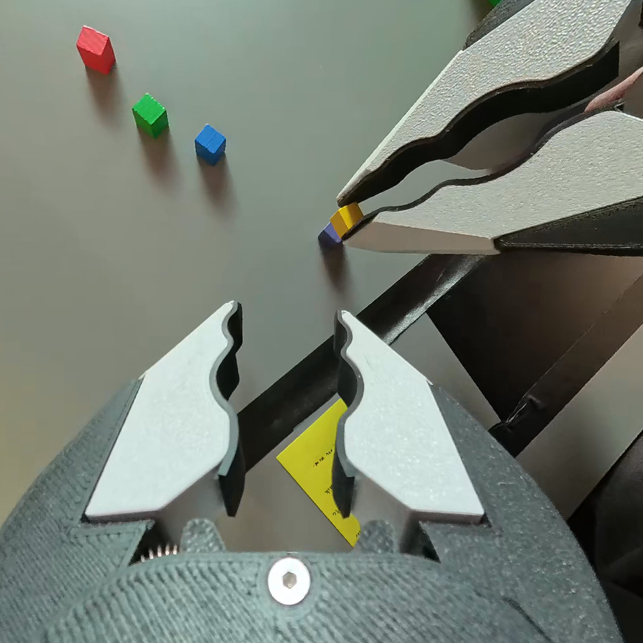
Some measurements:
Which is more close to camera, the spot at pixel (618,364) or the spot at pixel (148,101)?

The spot at pixel (148,101).

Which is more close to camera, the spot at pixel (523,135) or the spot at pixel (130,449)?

The spot at pixel (130,449).

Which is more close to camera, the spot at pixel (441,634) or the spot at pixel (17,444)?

The spot at pixel (441,634).

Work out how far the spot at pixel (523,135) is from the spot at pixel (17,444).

9.5 inches.

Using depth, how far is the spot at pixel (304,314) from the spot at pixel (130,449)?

4.5 inches.

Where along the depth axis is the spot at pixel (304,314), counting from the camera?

6.9 inches.

